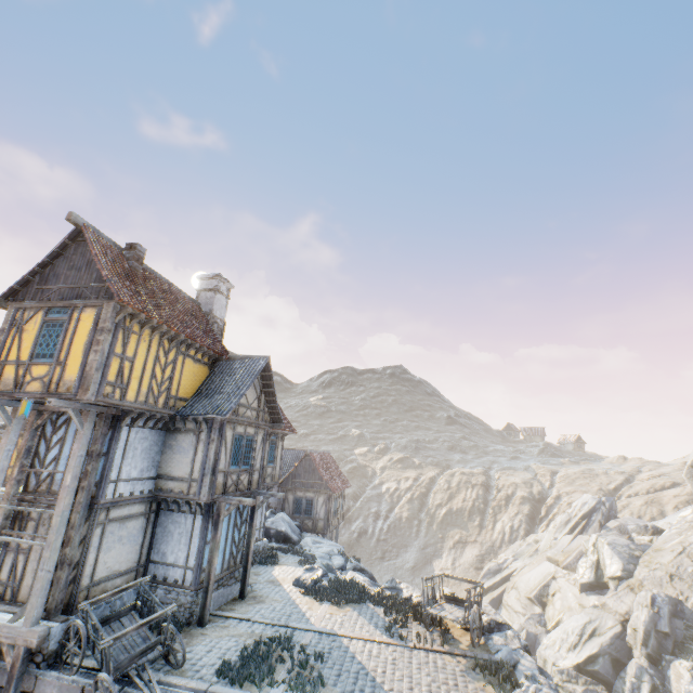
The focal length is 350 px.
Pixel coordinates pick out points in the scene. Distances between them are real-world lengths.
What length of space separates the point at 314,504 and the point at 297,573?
9.57 m

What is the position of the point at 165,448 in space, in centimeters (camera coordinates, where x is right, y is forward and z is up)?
(-712, 1360, -402)

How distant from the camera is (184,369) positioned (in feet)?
46.0

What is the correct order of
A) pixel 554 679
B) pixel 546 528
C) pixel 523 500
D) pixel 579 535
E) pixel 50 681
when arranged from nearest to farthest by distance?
1. pixel 50 681
2. pixel 554 679
3. pixel 579 535
4. pixel 546 528
5. pixel 523 500

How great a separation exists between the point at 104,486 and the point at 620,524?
41672 millimetres

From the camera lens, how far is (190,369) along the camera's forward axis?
566 inches

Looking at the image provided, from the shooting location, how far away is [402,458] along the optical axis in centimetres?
7394

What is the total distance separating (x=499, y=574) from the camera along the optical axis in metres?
38.6

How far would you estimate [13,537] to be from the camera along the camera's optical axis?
1100cm

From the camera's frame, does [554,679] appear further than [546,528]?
No

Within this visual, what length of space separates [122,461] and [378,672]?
10.2m

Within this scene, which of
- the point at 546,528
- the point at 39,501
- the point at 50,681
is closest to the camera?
the point at 50,681

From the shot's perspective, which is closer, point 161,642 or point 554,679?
point 161,642

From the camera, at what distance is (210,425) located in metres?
13.4

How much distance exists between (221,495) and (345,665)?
6780mm

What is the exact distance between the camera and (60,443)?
11734mm

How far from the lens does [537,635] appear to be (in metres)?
28.2

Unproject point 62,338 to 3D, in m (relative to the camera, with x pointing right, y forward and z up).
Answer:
(-8.72, 10.63, 0.25)

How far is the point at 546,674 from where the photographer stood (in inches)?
411

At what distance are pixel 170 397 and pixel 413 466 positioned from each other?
65.6 m

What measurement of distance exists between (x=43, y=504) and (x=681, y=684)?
32.6 metres

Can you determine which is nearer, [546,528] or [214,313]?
[214,313]

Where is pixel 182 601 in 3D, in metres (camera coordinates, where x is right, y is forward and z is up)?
(-5.69, 12.02, -8.84)
